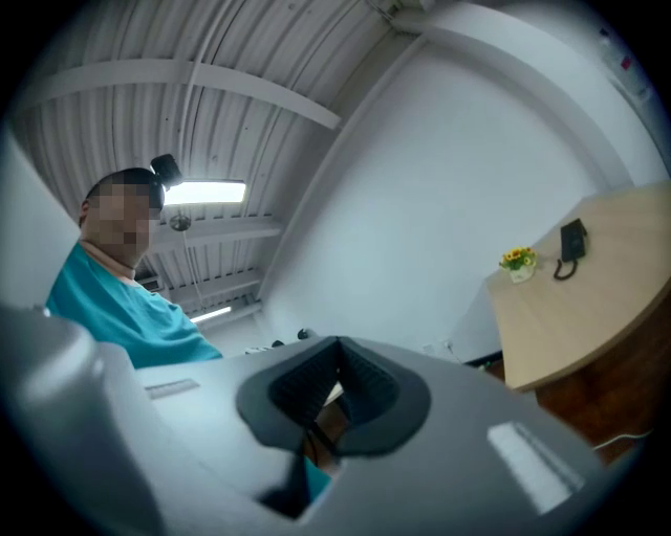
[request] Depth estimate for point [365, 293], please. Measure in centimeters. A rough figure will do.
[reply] 161 centimeters
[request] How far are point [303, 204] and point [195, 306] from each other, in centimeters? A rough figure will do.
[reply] 351 centimeters
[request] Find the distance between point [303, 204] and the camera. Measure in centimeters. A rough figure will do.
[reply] 184 centimeters
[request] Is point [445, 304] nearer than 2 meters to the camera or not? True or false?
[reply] True
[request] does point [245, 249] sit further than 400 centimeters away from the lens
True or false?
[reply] False
